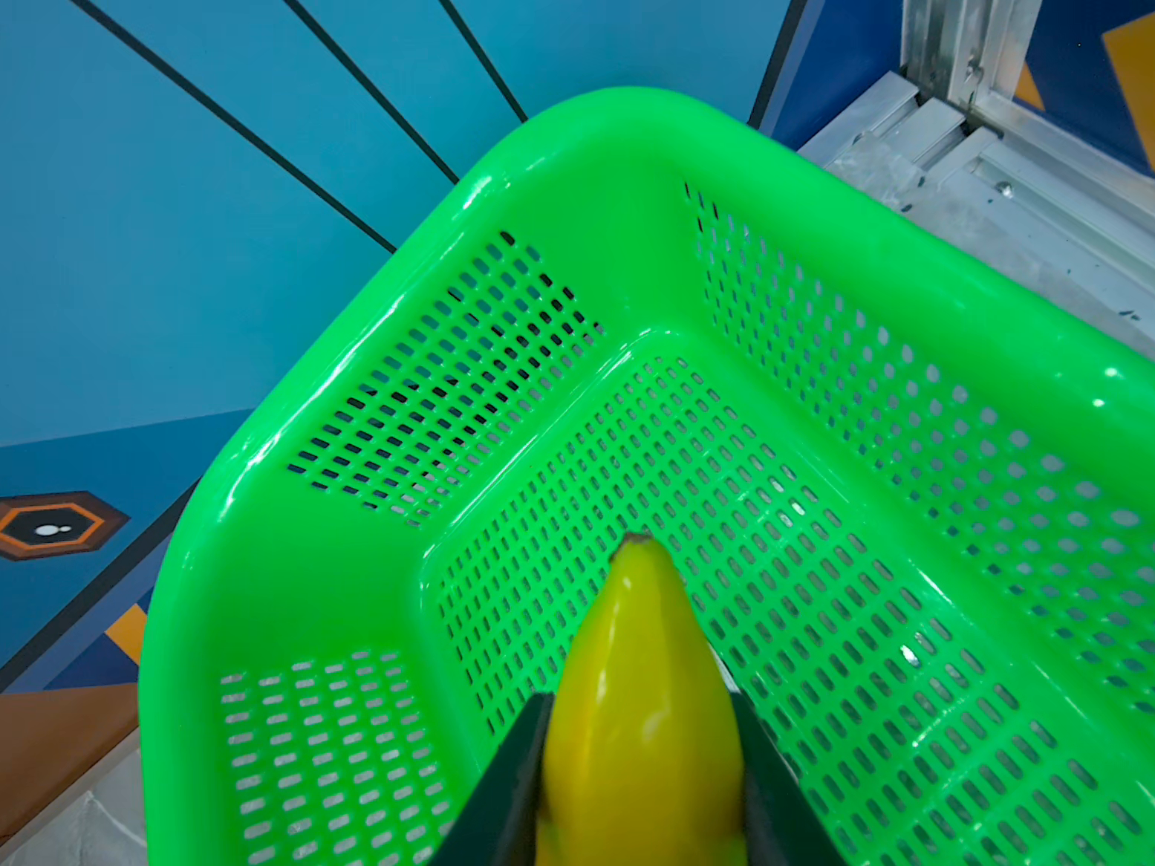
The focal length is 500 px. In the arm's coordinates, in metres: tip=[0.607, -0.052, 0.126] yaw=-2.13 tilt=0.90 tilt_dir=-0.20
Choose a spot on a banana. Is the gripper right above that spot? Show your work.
Banana: at (635, 617)
Spot straight below the gripper: (641, 720)
Error right in the image ≈ 0.006 m
Error up in the image ≈ 0.017 m
Image right, in the arm's axes = (cos(yaw), sin(yaw)) = (cos(-2.13), sin(-2.13)) = (-0.531, -0.848)
Image up, in the arm's axes = (-sin(yaw), cos(yaw)) = (0.848, -0.531)
Move = error right * image right + error up * image up = 0.006 * (-0.531, -0.848) + 0.017 * (0.848, -0.531) = (0.011, -0.014) m
Target = tip + move = (0.607, -0.052) + (0.011, -0.014) = (0.618, -0.066) m
Distance to move = sqrt(0.011^2 + (-0.014)^2) = 0.018 m
Lined up (within 0.02 m)? 0.018 < 0.02, so yes
